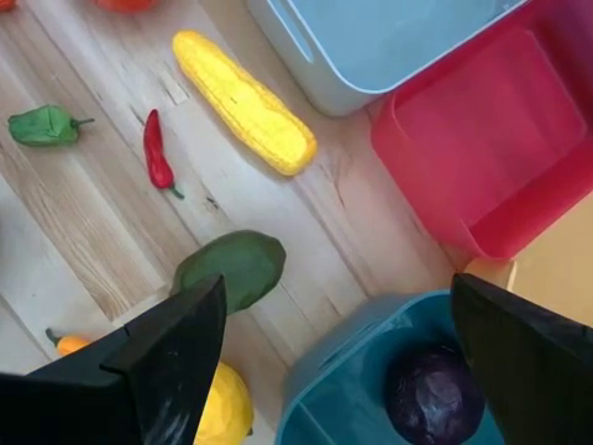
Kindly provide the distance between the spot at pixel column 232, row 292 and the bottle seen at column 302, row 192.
No bottle in this image
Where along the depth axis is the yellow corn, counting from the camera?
Around 25.5 cm
